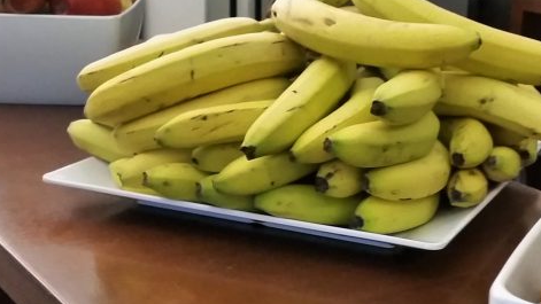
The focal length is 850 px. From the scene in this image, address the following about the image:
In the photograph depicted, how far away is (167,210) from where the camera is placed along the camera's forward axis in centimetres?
72

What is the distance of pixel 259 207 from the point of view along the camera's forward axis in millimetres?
664

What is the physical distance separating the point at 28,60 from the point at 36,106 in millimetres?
67

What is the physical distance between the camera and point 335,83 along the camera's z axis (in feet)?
2.23

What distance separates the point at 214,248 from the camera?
66 cm

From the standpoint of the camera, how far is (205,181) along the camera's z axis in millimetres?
676

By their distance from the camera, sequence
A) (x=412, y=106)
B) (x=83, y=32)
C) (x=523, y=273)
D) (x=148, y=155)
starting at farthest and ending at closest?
(x=83, y=32) → (x=148, y=155) → (x=412, y=106) → (x=523, y=273)

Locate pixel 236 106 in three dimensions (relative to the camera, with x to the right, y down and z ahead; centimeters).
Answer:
(-3, -4, 68)

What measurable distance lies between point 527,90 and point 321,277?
0.24 m

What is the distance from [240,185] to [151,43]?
209 mm

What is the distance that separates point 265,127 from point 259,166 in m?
0.03

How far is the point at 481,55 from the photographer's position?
2.25 feet

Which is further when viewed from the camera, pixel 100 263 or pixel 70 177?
pixel 70 177

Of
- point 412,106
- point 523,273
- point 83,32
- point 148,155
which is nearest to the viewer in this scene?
point 523,273

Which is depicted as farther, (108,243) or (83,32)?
(83,32)

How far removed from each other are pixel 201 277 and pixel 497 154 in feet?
0.83

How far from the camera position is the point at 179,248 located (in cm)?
66

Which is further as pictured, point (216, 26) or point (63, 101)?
point (63, 101)

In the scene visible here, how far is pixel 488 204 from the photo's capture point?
755mm

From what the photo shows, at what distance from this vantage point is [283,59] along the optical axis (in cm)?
72

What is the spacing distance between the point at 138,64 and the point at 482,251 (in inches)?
13.3

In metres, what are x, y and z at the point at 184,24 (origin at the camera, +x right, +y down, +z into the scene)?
(-0.20, -0.29, 1.95)

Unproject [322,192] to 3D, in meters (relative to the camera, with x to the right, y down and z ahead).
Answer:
(0.04, 0.03, 0.63)
